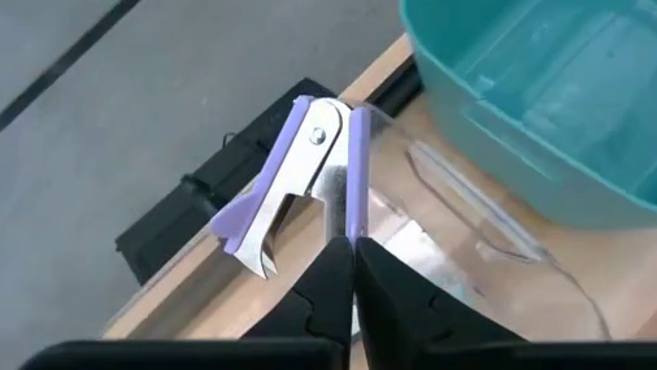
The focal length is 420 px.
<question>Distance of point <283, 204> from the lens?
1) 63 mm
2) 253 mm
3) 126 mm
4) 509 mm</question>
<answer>3) 126 mm</answer>
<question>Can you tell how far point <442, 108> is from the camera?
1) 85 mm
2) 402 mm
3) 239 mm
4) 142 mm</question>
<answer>3) 239 mm</answer>
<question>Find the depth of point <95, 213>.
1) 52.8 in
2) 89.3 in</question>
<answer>1) 52.8 in</answer>
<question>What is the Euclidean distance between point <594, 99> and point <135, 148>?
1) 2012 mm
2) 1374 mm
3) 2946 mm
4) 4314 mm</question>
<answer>2) 1374 mm</answer>
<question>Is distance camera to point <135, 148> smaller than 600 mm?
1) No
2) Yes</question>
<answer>1) No</answer>
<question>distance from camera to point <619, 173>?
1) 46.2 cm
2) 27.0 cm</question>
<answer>2) 27.0 cm</answer>
